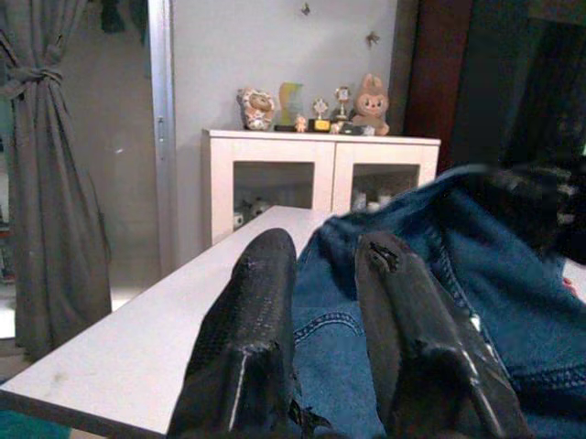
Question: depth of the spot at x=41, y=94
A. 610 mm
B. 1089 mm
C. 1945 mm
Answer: B

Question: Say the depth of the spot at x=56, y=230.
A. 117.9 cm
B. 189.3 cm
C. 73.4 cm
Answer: A

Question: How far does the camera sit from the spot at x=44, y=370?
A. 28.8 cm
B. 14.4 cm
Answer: A

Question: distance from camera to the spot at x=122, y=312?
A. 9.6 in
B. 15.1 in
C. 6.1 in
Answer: B

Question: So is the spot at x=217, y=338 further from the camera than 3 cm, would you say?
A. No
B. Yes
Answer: B

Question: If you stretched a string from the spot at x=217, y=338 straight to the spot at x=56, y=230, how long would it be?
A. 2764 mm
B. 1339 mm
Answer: B

